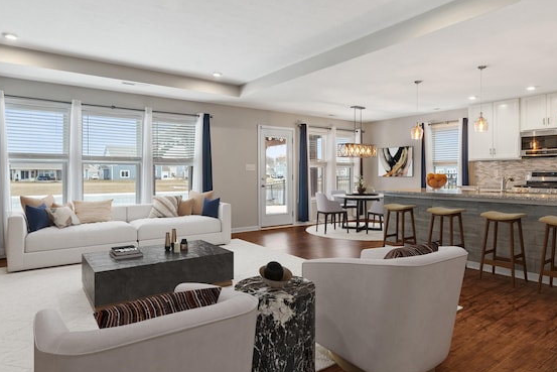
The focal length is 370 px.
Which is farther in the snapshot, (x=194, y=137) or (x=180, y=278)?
(x=194, y=137)

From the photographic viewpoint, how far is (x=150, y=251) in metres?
3.95

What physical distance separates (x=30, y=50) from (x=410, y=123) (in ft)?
23.5

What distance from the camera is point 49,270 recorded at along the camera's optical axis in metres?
4.63

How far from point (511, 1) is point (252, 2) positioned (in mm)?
2212

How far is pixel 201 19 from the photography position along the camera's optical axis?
391 cm

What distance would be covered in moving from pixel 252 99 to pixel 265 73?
3.32 ft

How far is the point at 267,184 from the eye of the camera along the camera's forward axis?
8.10 metres

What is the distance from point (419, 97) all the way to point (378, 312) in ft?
18.0

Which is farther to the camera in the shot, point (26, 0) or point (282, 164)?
point (282, 164)

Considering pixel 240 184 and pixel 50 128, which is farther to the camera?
pixel 240 184

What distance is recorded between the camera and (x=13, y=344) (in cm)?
265

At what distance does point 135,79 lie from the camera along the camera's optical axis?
5.75m

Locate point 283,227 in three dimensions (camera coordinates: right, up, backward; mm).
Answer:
(115, -898, -8147)

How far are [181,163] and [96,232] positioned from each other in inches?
92.7

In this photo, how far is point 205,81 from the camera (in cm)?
643

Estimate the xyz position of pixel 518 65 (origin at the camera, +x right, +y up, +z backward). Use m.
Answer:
(2.99, 1.51, -4.56)

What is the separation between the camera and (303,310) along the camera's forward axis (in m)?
1.84

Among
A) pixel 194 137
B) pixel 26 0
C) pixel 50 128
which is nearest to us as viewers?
pixel 26 0

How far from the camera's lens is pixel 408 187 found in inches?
336

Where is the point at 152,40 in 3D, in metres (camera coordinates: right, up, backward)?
(-1.50, 1.73, -4.55)

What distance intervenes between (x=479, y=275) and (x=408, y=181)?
455 centimetres

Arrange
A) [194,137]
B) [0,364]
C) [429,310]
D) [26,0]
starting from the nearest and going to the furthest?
1. [429,310]
2. [0,364]
3. [26,0]
4. [194,137]
